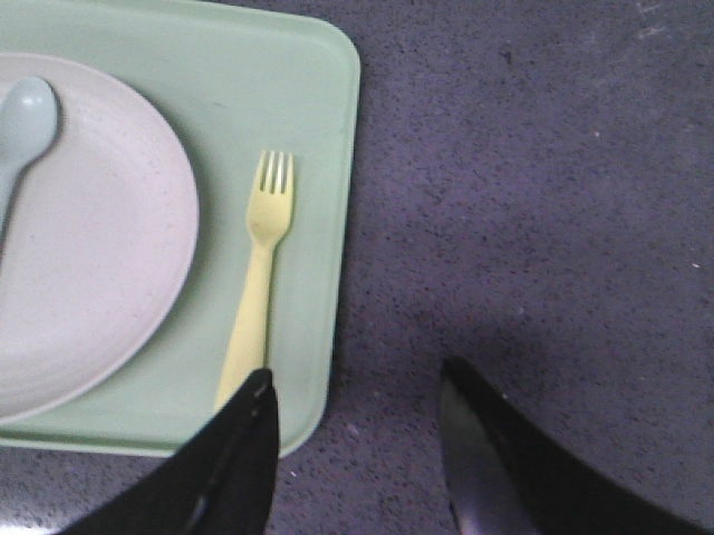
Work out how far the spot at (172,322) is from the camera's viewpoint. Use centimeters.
Its depth is about 29.9 cm.
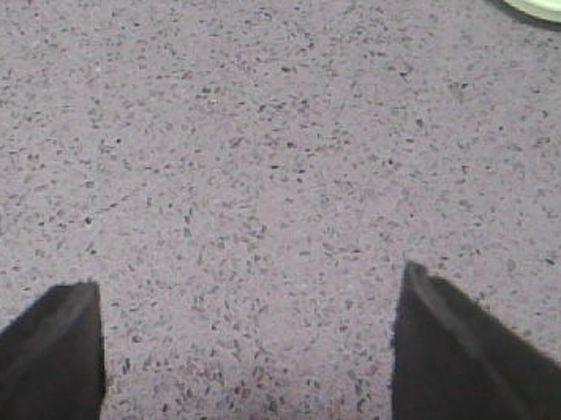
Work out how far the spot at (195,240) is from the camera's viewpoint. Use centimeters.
Its depth is about 25.0 cm.
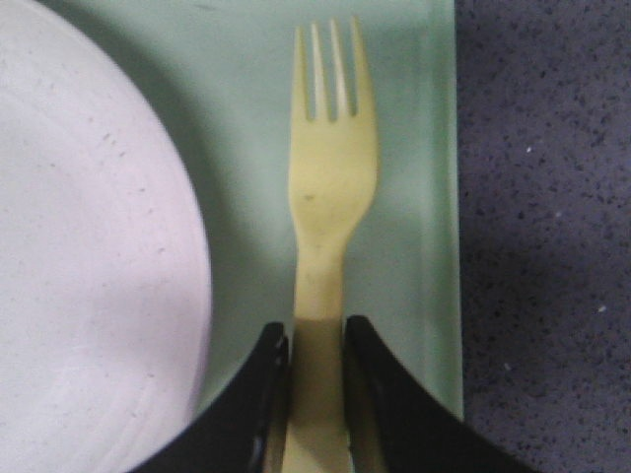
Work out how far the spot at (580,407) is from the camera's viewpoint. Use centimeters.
Its depth is about 17.0 cm.
